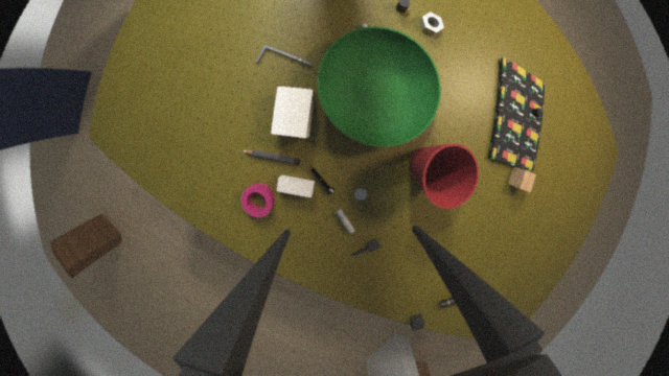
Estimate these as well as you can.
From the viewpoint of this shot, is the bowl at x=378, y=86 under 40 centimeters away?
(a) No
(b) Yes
b
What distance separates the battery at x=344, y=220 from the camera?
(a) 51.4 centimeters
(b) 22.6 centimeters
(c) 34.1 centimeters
c
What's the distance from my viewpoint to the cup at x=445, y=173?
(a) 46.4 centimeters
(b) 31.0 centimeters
b
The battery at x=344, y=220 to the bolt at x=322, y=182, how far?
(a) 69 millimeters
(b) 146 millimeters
a
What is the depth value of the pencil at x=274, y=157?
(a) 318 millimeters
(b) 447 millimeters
a
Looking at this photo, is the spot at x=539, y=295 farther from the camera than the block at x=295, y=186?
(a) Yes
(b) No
a
